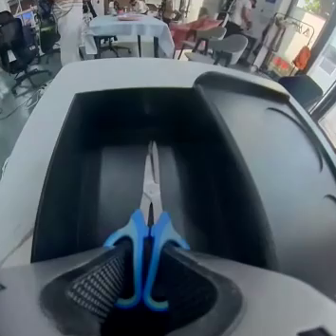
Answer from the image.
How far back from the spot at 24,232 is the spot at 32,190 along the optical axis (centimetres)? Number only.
2.3

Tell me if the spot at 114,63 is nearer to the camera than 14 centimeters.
nope

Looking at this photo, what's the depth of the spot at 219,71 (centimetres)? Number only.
34.8

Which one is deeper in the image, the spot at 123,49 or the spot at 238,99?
spot at 123,49

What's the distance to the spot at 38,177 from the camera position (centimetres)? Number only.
13.0

